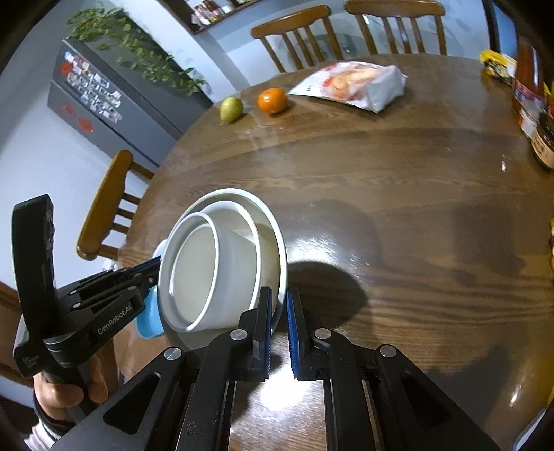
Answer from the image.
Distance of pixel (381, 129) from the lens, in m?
roughly 0.256 meters
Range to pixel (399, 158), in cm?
roughly 22.6 centimeters
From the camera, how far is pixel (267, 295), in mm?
roughly 107 millimeters
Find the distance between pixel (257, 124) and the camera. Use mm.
roughly 409 millimeters
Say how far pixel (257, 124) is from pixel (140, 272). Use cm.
roughly 37.6 centimeters
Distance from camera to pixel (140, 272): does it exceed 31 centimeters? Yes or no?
no
